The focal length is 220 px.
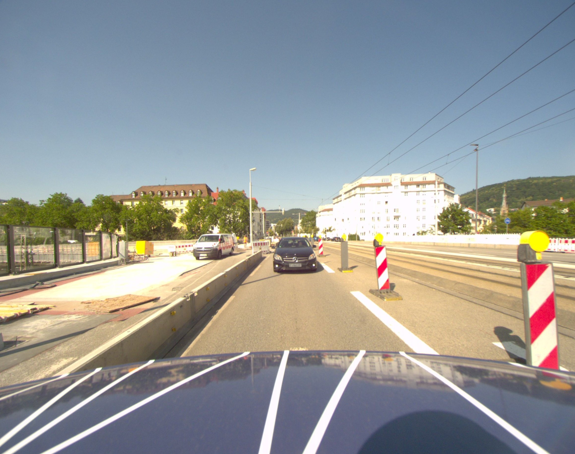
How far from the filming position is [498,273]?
7.48 m

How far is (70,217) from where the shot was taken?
72910 millimetres

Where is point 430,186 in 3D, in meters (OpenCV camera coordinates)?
(49.69, -13.92, 79.07)

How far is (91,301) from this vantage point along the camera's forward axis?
6231mm

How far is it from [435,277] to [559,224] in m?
73.2

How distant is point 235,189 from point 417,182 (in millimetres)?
63387

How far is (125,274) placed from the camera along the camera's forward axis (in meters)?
10.7

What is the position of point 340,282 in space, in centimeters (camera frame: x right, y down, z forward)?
(177, 187, 750)

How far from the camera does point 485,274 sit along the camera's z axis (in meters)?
7.44

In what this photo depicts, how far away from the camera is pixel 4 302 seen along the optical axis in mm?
6110

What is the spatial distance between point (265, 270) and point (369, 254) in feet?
25.5

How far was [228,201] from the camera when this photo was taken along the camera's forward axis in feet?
217

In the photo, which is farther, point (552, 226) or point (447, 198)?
point (447, 198)

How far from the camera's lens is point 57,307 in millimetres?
5702

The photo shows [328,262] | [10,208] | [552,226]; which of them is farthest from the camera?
[10,208]

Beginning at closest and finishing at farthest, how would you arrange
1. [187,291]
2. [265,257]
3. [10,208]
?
[187,291] < [265,257] < [10,208]

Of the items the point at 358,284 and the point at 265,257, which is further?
the point at 265,257

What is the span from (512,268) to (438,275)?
3.89 meters

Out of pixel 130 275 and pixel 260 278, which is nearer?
pixel 260 278

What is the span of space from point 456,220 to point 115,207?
104 metres

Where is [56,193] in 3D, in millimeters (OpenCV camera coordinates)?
(-73468, -10447, 71774)

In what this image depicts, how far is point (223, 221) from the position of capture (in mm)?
64498

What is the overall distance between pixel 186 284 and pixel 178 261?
9.86m
